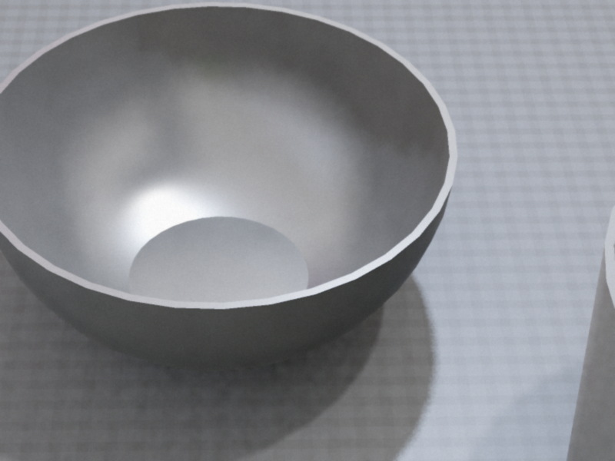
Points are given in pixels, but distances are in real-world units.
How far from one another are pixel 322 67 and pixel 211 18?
5.2 cm

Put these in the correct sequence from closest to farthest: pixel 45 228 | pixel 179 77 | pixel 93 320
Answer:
pixel 93 320
pixel 45 228
pixel 179 77

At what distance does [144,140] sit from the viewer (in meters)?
0.66

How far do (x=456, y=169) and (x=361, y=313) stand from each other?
162 mm

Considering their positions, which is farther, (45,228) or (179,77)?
(179,77)

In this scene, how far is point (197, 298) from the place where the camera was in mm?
619

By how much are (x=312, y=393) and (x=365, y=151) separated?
0.378 ft

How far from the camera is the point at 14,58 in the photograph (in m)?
0.75

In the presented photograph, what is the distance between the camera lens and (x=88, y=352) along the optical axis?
601 mm

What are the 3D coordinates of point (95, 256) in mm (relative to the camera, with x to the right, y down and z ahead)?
(-89, 11, 630)

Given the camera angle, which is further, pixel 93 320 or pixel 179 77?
pixel 179 77

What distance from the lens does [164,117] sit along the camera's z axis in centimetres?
66.2

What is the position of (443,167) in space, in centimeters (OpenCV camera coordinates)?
(5.3, -2.4, 58.4)

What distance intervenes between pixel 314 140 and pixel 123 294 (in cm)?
17.0

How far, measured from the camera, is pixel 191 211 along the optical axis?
0.66 meters

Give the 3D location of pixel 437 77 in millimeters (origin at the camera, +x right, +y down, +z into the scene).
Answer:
(65, -76, 743)

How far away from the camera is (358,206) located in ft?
2.10

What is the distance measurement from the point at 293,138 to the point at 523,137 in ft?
0.39

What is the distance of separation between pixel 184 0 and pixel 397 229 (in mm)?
235

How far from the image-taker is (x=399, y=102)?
627 millimetres

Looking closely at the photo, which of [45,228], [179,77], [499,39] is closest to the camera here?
[45,228]

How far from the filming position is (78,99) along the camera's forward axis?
64.0 centimetres
